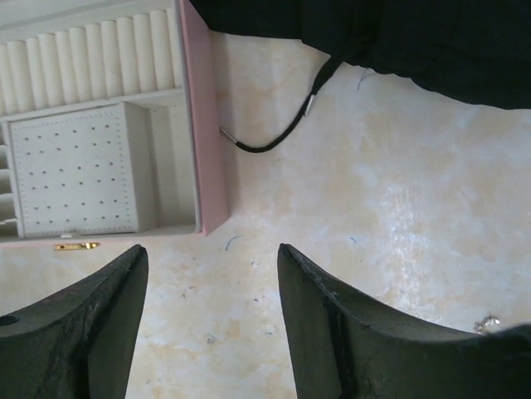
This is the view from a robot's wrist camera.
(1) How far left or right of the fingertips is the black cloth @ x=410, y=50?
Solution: Right 12.7 cm.
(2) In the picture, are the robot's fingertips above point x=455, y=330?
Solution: Yes.
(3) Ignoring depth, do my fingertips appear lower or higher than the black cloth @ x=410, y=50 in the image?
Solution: Lower.
